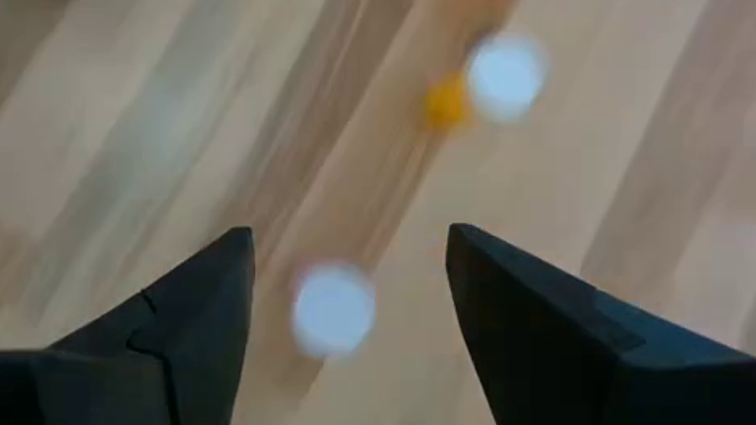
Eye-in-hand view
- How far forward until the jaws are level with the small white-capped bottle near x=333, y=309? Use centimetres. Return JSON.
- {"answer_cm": 5.1}
